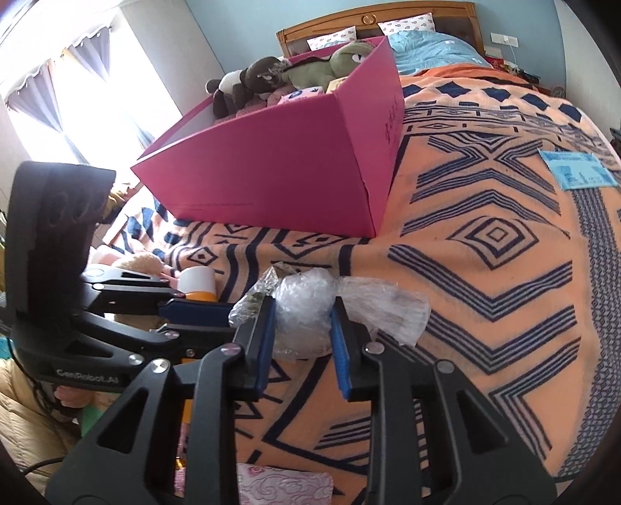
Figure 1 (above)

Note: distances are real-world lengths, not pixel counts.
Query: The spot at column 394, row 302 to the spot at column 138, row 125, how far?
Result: 279.5cm.
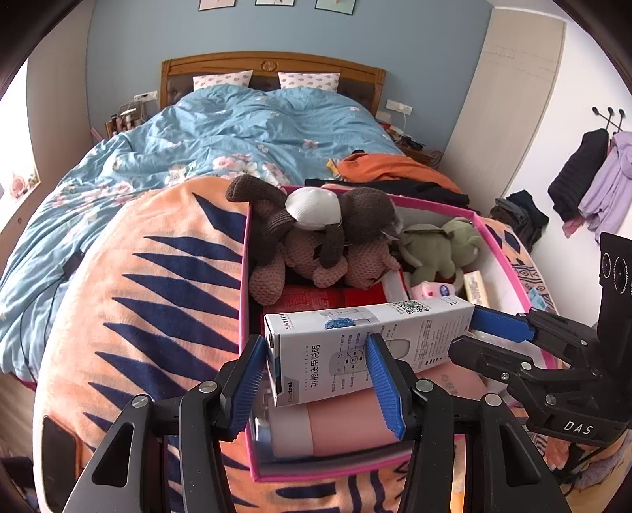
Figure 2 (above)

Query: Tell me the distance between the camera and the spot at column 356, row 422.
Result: 12.7cm.
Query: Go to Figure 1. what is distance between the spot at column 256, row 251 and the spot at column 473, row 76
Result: 73.5cm.
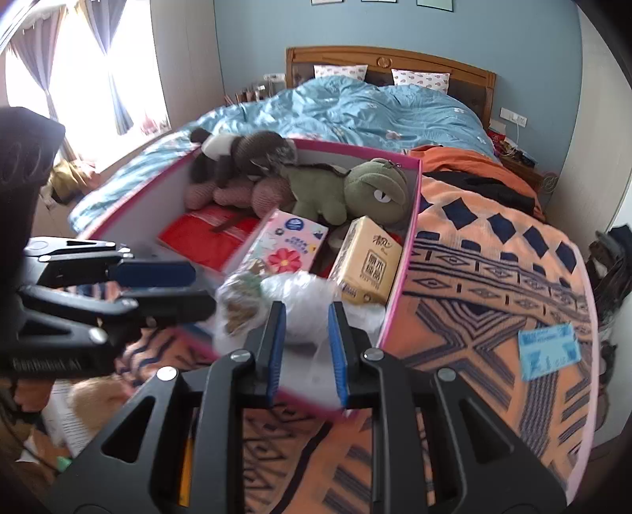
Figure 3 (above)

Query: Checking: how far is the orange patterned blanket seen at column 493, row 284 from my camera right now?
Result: 22.7cm.
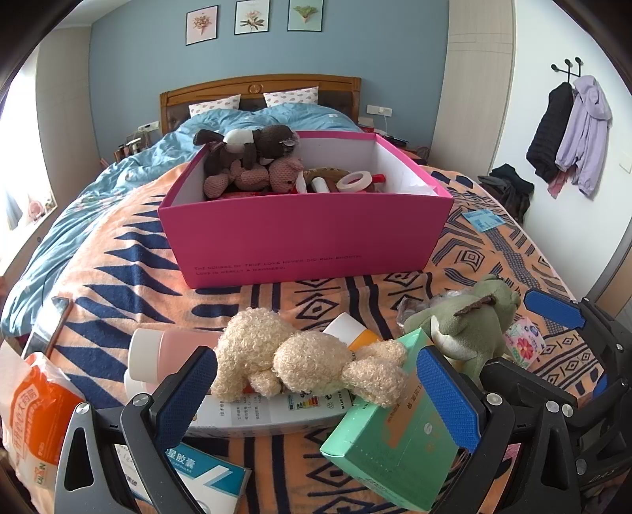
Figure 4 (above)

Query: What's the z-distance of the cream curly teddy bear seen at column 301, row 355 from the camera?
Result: 12.3cm.
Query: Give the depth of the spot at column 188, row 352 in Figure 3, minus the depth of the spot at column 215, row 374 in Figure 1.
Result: 14.5cm.
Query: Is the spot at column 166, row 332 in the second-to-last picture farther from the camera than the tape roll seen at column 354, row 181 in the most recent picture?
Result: No.
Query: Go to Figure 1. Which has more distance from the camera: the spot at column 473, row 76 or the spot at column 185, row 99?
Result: The spot at column 185, row 99.
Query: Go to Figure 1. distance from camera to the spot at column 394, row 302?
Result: 11.9cm.
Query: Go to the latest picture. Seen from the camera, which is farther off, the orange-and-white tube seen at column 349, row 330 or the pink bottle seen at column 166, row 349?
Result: The orange-and-white tube.
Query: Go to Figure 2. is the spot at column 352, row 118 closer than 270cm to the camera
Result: Yes.
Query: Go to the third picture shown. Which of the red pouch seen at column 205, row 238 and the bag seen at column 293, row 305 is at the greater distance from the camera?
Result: The red pouch.
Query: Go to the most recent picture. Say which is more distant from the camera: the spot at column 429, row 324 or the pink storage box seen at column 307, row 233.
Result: The pink storage box seen at column 307, row 233.
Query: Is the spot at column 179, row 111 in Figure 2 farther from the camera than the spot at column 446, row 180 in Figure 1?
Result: Yes.
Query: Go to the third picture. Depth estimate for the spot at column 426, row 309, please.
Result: 22.2cm.
